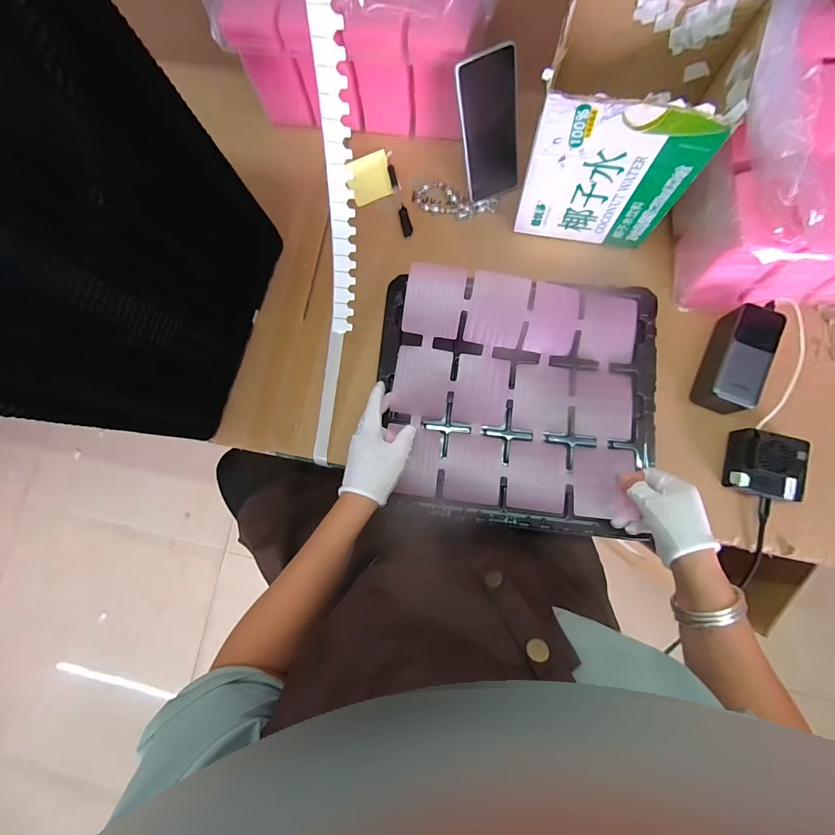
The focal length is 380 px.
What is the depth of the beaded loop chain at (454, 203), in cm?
56.6
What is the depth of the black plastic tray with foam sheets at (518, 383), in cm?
48.5
